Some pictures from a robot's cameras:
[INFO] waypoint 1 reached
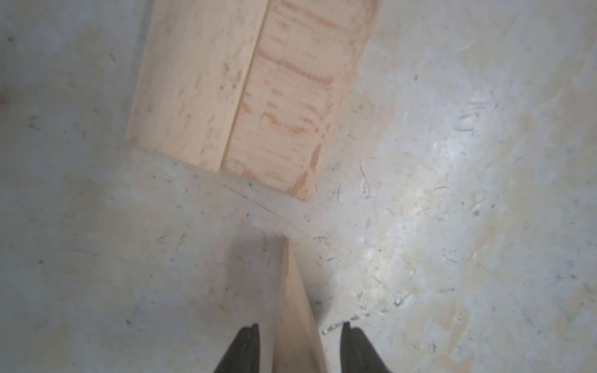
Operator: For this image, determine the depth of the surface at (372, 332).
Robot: I'd say 10.7 centimetres.
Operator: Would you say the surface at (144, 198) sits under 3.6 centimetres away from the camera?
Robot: No.
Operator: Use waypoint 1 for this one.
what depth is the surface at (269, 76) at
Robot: Estimated at 7.5 centimetres.
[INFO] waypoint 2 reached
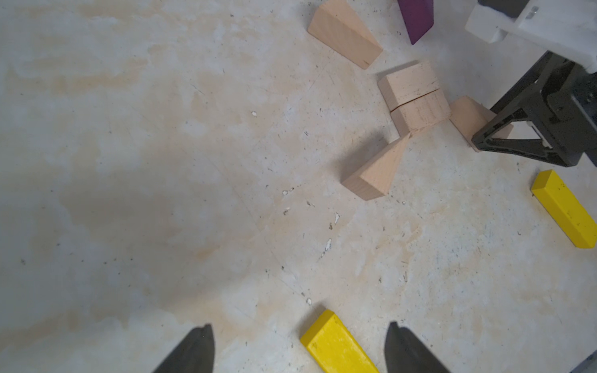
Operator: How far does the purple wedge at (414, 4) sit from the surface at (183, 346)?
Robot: It comes to 31.5 centimetres.
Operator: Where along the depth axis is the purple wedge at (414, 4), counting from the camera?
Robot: It's 26.1 centimetres away.
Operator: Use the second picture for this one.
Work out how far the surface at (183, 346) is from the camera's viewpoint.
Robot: The surface at (183, 346) sits about 8.0 centimetres away.
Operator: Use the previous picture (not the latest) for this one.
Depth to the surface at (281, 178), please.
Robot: It's about 7.9 centimetres away.
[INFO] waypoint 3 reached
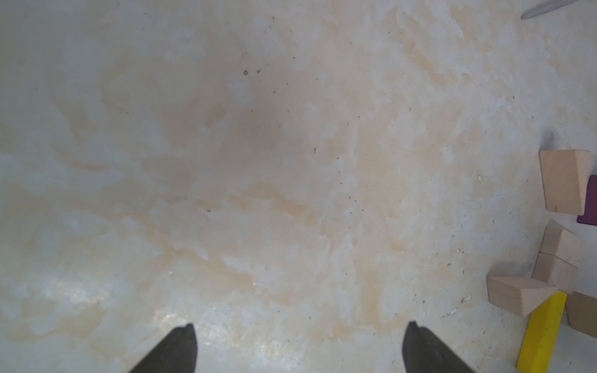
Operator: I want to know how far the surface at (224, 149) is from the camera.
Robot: 14.5 centimetres.
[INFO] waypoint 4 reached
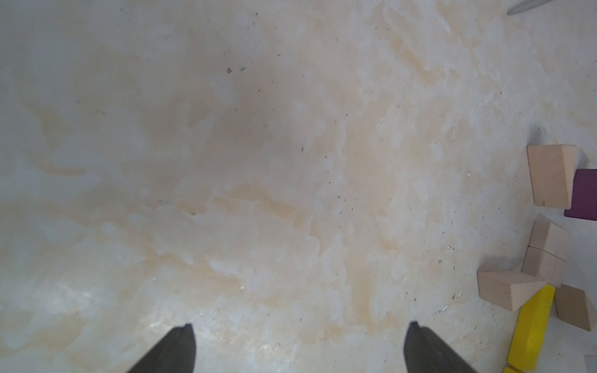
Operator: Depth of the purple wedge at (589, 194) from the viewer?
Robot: Depth: 31.7 centimetres.
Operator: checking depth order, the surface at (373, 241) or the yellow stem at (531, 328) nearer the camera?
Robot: It looks like the surface at (373, 241) is nearer.
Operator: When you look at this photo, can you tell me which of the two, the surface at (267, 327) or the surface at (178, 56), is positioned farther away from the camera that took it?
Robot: The farther one is the surface at (267, 327).
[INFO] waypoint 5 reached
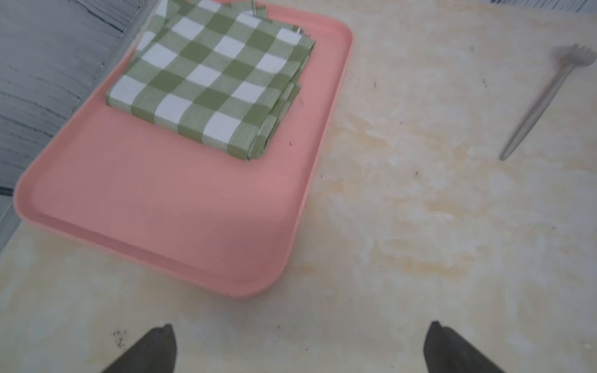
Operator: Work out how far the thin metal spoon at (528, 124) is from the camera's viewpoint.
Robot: The camera is 27.4 centimetres from the thin metal spoon at (528, 124).
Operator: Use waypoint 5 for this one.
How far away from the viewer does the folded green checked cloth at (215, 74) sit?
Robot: 24.8 centimetres, roughly.
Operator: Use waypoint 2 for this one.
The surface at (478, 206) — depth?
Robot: Maybe 27.3 centimetres.
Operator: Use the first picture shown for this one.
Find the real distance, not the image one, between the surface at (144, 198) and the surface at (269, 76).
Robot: They're about 5.7 centimetres apart.
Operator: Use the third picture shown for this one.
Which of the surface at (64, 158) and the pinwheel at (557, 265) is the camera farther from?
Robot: The pinwheel at (557, 265) is further away.
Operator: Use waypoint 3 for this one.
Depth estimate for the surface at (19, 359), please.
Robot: The camera is 11.6 centimetres from the surface at (19, 359).
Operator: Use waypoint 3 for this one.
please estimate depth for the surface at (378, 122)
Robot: The surface at (378, 122) sits about 18.8 centimetres away.
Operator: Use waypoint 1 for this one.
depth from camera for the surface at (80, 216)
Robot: It's roughly 8.9 centimetres from the lens.
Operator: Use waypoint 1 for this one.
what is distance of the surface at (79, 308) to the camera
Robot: Roughly 9.7 centimetres from the viewpoint.
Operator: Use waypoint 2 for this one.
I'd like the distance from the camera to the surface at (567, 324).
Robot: Its depth is about 29.3 centimetres.
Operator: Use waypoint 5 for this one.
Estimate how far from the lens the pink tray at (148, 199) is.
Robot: I'd estimate 20.8 centimetres.
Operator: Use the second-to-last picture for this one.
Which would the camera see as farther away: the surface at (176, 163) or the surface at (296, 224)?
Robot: The surface at (296, 224) is further away.
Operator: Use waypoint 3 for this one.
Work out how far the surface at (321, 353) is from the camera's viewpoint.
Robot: 18.7 centimetres.
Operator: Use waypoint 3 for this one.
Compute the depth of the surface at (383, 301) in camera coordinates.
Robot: Close to 20.7 centimetres.
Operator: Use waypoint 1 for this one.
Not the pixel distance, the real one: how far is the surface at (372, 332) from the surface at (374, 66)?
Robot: Close to 9.1 centimetres.
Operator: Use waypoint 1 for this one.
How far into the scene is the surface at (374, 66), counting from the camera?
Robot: About 8.5 centimetres from the camera.
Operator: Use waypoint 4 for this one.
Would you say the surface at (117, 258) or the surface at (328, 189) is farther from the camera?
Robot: Probably the surface at (328, 189).
